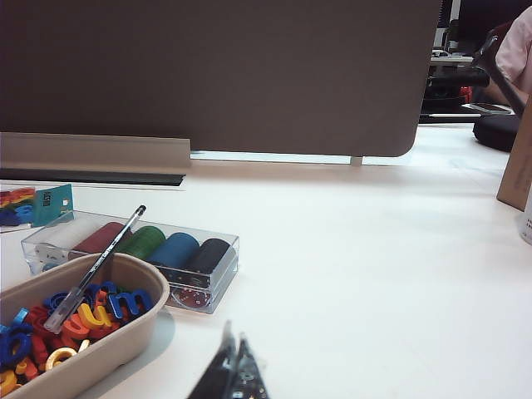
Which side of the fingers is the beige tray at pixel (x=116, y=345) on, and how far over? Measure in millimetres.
Left by 101 mm
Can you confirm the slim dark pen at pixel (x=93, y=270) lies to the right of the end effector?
No
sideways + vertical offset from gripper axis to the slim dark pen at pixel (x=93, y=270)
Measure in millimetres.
Left by 147 mm, down by 141 mm
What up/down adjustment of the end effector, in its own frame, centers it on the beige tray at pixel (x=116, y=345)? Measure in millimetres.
Down by 146 mm
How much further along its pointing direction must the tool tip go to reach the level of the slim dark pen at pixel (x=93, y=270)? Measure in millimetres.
~179 mm
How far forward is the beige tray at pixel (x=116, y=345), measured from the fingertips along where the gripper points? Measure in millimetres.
~109 mm
